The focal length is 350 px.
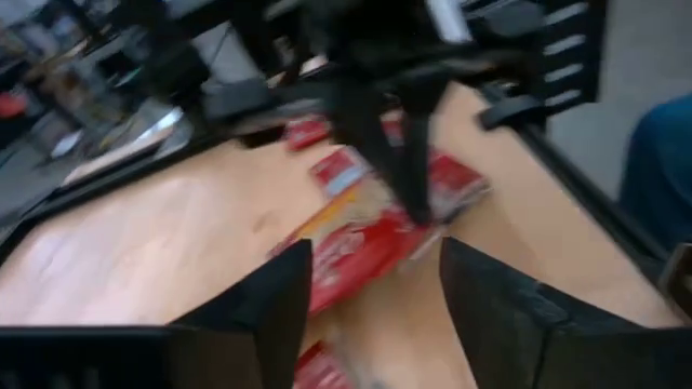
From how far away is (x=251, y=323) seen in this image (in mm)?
59

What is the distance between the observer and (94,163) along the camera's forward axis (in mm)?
694

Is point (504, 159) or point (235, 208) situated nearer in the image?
point (504, 159)

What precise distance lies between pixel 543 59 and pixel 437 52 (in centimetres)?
42.4

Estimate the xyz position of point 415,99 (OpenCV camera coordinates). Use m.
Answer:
(0.036, -0.053, 0.189)

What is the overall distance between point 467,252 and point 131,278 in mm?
412

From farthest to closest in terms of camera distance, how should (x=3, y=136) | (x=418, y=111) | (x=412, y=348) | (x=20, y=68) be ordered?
(x=3, y=136) → (x=20, y=68) → (x=412, y=348) → (x=418, y=111)

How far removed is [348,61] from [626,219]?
201mm

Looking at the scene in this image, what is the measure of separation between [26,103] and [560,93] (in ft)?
17.593

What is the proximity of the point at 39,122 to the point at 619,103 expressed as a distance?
567.2 cm

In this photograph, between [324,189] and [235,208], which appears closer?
[324,189]

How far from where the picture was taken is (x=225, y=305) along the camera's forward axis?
65 millimetres

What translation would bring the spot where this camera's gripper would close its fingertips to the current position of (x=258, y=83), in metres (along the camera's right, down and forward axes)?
(-0.057, -0.079, 0.073)

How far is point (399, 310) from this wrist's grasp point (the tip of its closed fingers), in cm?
14.4

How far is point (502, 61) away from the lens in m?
0.199

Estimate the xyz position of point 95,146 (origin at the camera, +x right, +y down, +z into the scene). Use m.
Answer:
(-2.961, -0.603, 4.053)

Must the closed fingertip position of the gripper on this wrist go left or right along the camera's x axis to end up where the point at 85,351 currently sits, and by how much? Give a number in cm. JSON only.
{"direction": "left", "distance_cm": 3.6}

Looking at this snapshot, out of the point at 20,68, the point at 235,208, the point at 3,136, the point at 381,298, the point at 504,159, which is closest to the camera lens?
the point at 381,298

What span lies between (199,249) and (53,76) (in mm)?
5138

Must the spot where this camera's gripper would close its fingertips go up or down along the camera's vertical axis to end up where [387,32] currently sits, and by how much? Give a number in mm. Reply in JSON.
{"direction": "up", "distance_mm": 107}

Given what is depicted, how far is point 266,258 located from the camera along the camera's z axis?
327 mm

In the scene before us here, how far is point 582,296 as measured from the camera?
0.200 metres

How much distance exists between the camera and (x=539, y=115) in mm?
328

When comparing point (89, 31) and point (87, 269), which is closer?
point (87, 269)

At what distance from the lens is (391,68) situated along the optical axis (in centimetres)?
18.4

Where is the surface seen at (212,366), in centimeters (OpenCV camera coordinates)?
(-1.7, 2.1, 4.3)

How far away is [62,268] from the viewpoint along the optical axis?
0.470 metres
